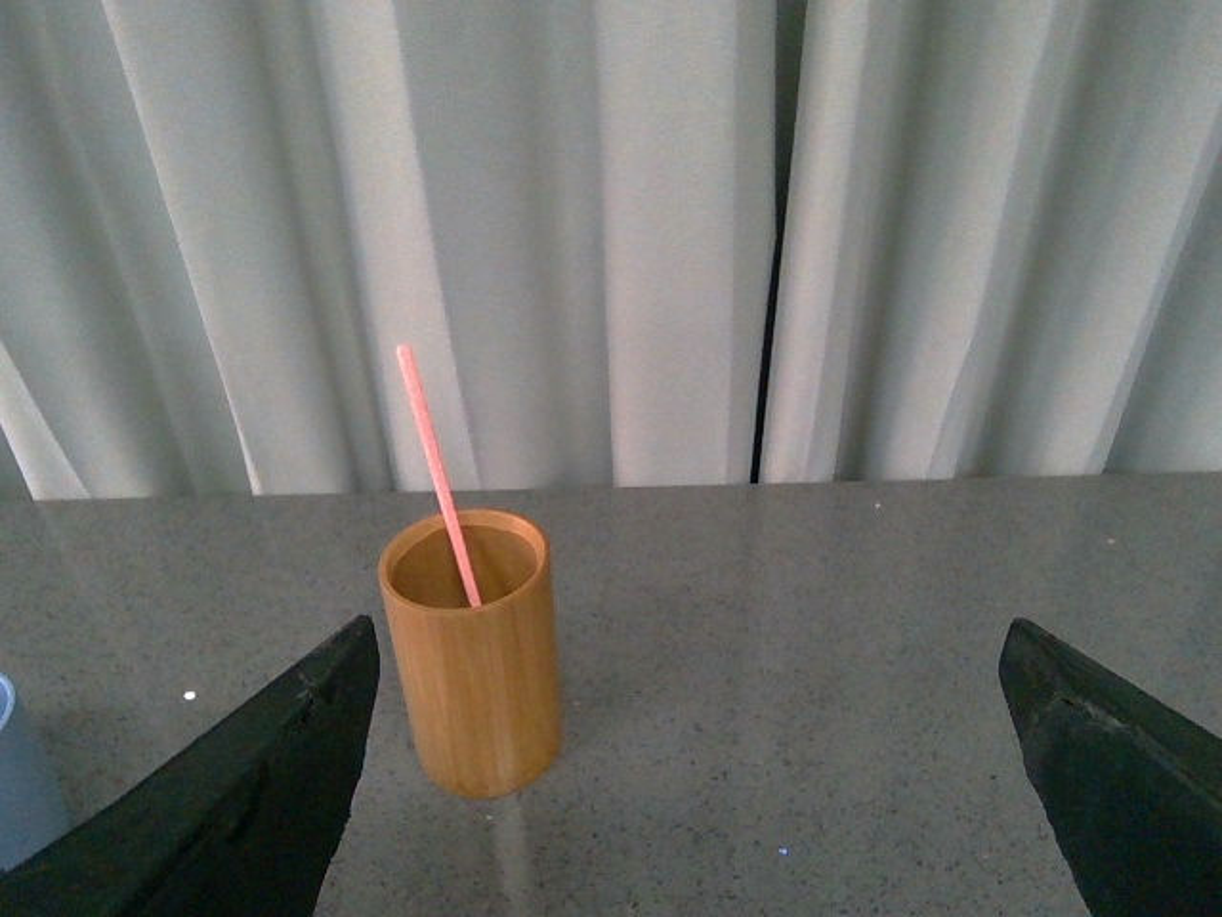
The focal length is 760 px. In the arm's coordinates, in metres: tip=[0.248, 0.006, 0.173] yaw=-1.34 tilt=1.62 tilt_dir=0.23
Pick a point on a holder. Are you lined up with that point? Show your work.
Holder: pixel (472, 650)
Going straight down, the gripper lands: below the picture
Offset right in the picture ≈ -0.075 m
Offset up in the picture ≈ 0.186 m
Picture right, in the arm's axes = (cos(yaw), sin(yaw)) = (cos(-1.34), sin(-1.34)) = (0.229, -0.973)
Picture up, in the arm's axes = (-sin(yaw), cos(yaw)) = (0.973, 0.229)
Move = offset right × picture right + offset up × picture up = -0.075 × (0.229, -0.973) + 0.186 × (0.973, 0.229) = (0.164, 0.116) m
New position = tip + move = (0.248, 0.006) + (0.164, 0.116) = (0.412, 0.122) m
Distance to move = √(0.164² + 0.116²) = 0.201 m
Lined up (within 0.02 m)? 0.201 ≥ 0.02, so no
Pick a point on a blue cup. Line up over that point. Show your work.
Blue cup: pixel (25, 793)
Going straight down, the gripper lands: below the picture
Offset right in the picture ≈ -0.276 m
Offset up in the picture ≈ 0.154 m
Picture right, in the arm's axes = (cos(yaw), sin(yaw)) = (cos(-1.34), sin(-1.34)) = (0.229, -0.973)
Picture up, in the arm's axes = (-sin(yaw), cos(yaw)) = (0.973, 0.229)
Move = offset right × picture right + offset up × picture up = -0.276 × (0.229, -0.973) + 0.154 × (0.973, 0.229) = (0.087, 0.304) m
New position = tip + move = (0.248, 0.006) + (0.087, 0.304) = (0.335, 0.310) m
Distance to move = √(0.087² + 0.304²) = 0.316 m
Lined up before the move (within 0.02 m)? 0.316 ≥ 0.02, so no
